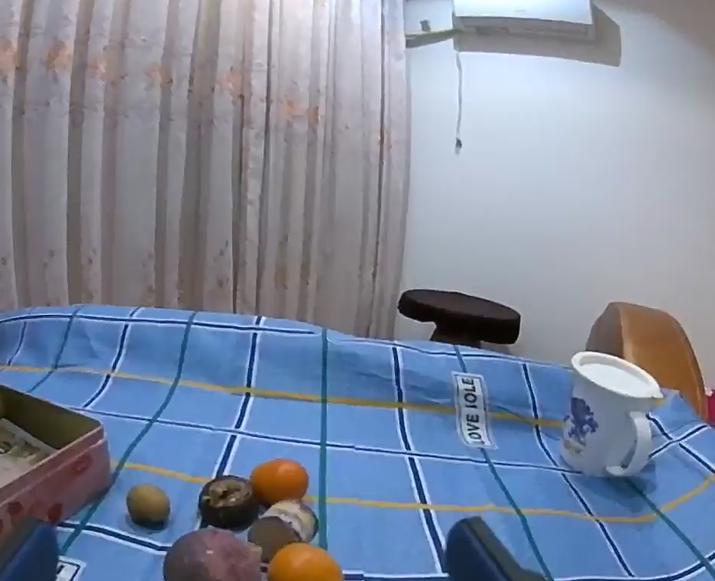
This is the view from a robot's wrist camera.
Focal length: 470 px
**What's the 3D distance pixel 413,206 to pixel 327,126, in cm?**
Just about 87.2 cm.

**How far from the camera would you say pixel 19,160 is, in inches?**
Pixel 19,160 sits about 36.8 in away.

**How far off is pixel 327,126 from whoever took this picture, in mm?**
Depth: 2057 mm.

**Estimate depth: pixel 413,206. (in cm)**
The camera is 276.2 cm from pixel 413,206.

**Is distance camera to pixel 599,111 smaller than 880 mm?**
Nope

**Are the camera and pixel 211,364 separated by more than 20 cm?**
Yep

